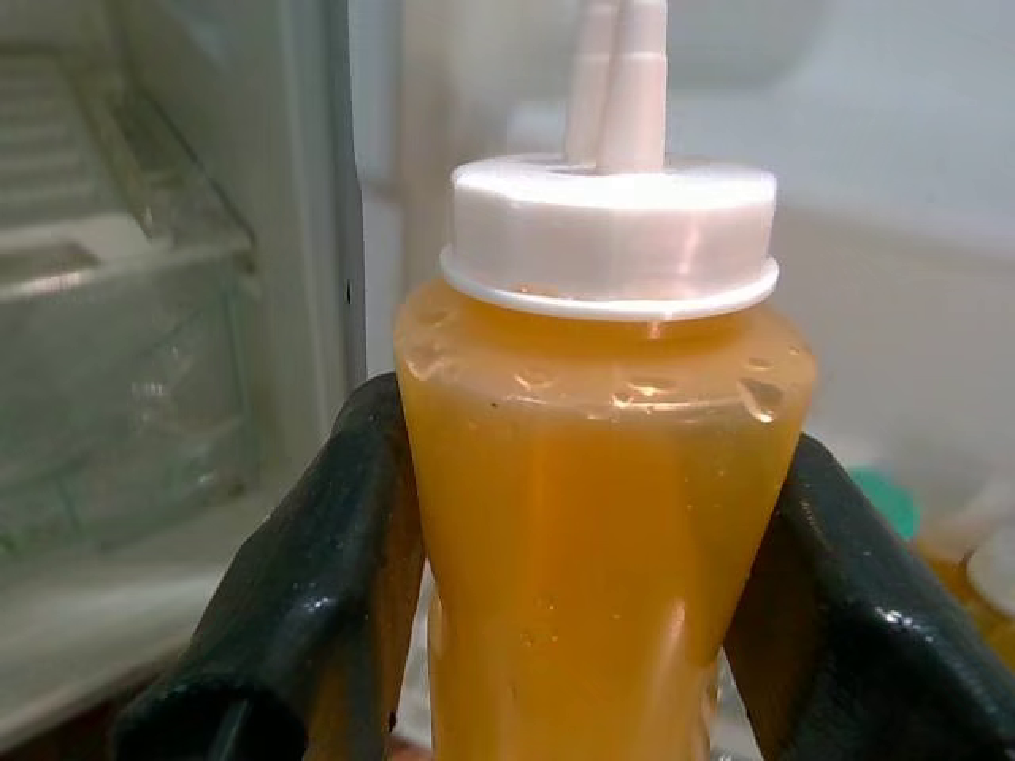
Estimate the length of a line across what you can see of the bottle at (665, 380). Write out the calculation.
Physical size ≈ 4.2 cm
Endpoints: (400, 380), (814, 380)
Size in the image = 814 - 400 = 414 px
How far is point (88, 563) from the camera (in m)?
0.423
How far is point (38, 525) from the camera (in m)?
0.397
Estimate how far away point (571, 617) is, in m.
0.068
